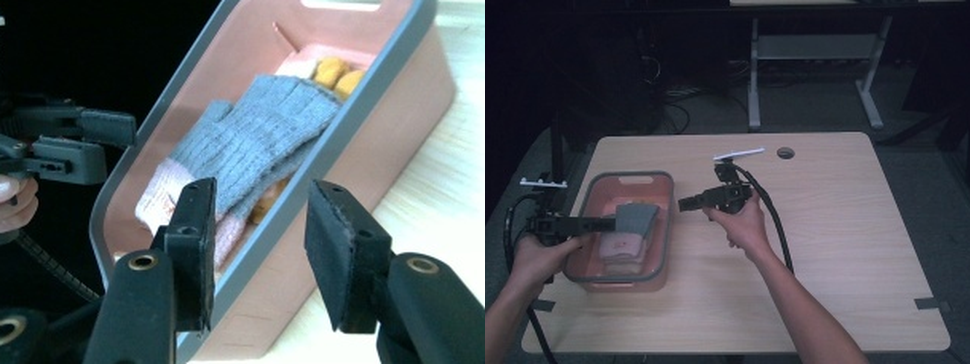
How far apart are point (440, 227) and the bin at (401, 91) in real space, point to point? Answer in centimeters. 8
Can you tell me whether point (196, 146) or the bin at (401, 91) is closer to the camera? bin at (401, 91)
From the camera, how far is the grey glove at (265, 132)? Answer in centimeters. 23
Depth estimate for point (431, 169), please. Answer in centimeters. 22
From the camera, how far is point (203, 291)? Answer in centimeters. 8
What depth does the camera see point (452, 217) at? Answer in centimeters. 20
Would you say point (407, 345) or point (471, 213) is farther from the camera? point (471, 213)
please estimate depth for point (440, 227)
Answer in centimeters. 20
